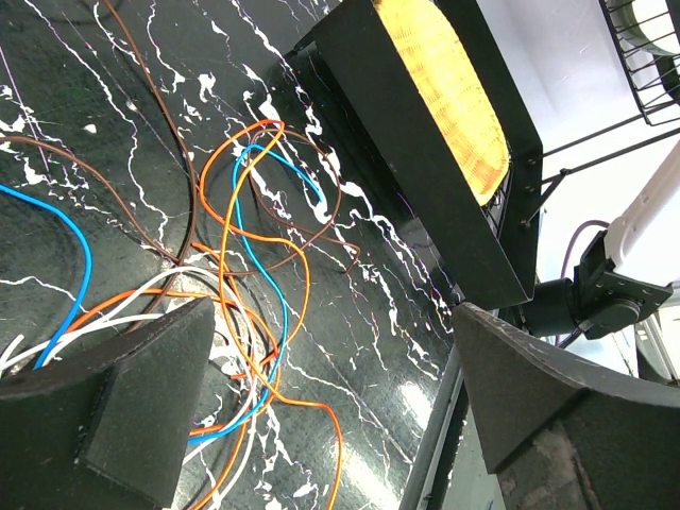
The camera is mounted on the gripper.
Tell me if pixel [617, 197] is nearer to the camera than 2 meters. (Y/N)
Y
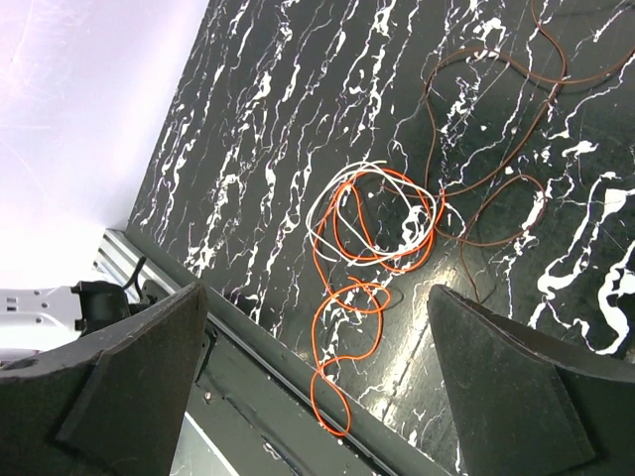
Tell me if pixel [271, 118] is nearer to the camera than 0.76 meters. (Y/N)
Y
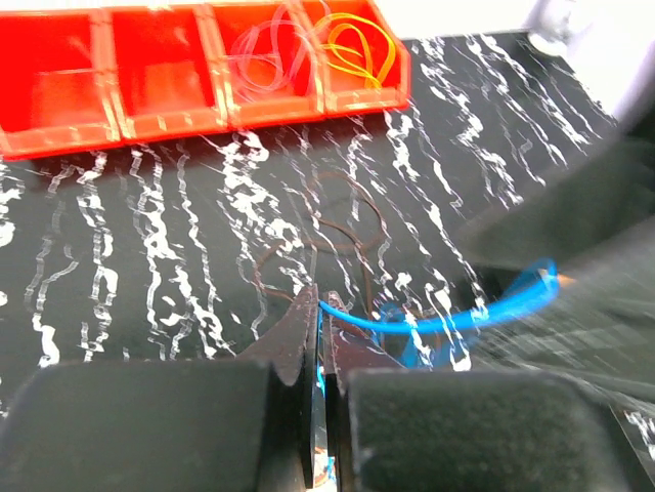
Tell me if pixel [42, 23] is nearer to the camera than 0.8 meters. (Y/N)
Y
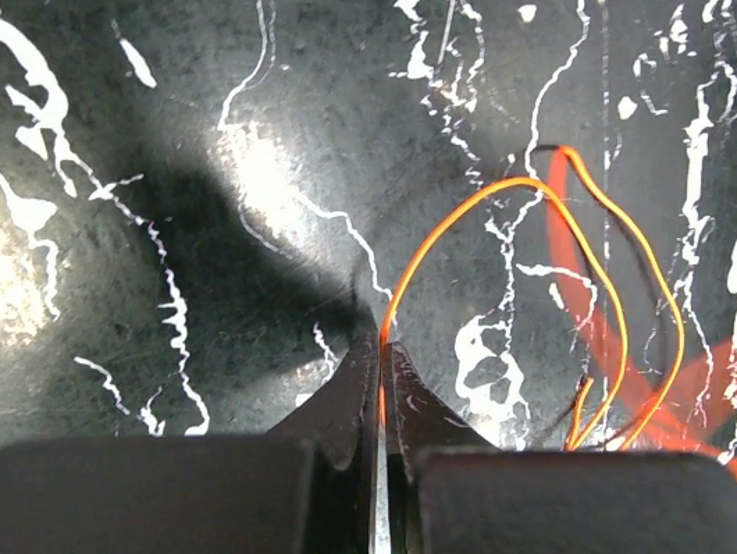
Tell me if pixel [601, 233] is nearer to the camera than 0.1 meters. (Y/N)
N
